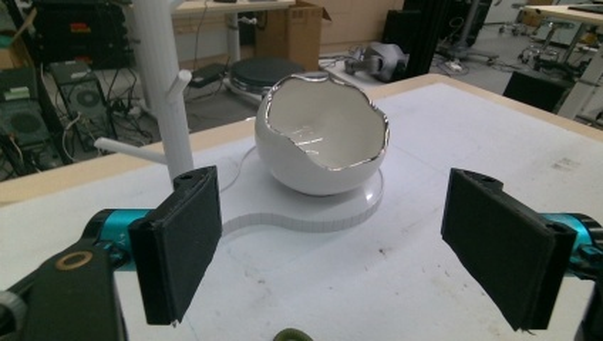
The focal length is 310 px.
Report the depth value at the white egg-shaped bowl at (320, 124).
~14.0 in.
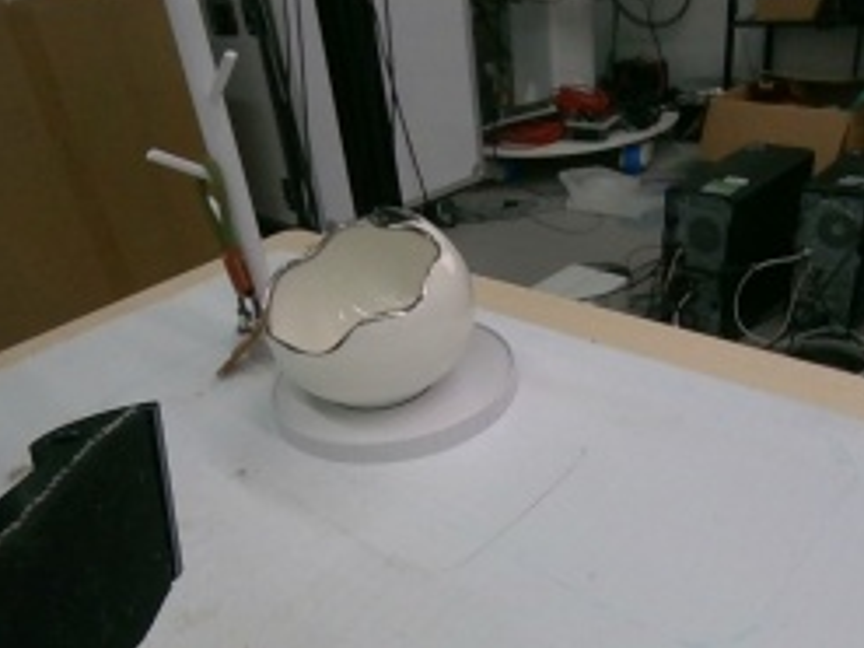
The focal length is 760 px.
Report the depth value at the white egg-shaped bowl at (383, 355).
~17.1 in.
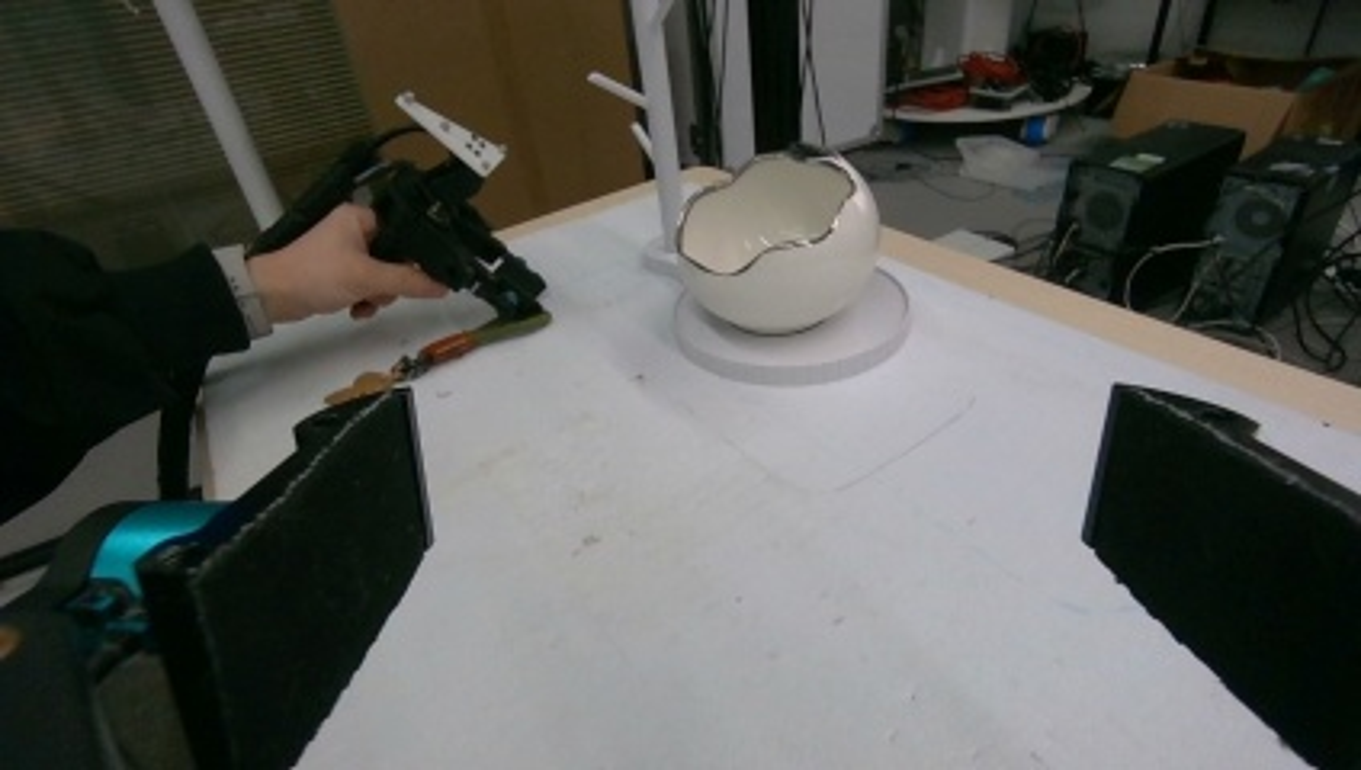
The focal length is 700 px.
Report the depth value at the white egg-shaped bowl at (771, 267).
~16.1 in.
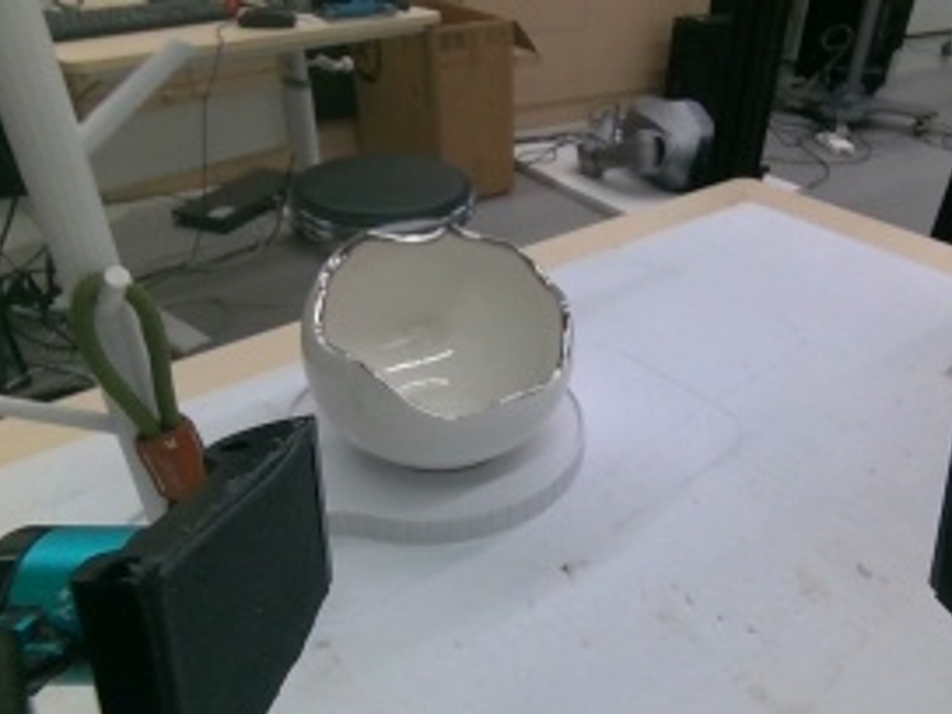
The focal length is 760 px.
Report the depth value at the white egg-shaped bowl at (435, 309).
~16.6 in.
